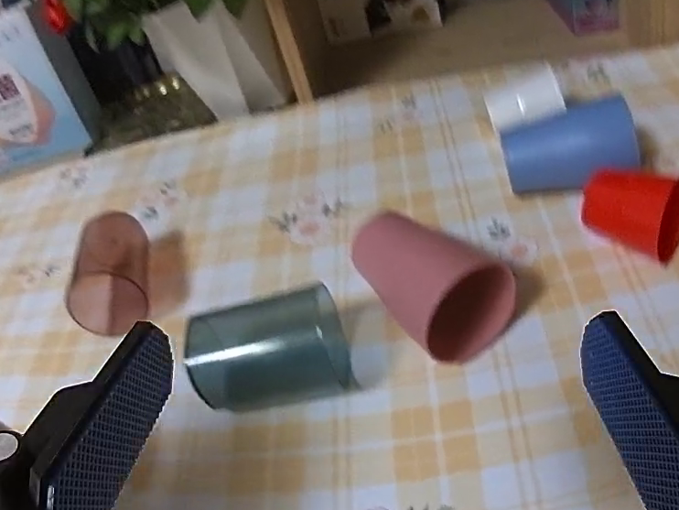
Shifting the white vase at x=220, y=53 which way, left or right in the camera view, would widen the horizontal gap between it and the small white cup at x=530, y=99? left
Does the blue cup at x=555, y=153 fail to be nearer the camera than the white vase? no
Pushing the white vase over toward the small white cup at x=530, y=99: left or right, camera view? right
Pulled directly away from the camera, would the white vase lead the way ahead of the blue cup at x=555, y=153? yes
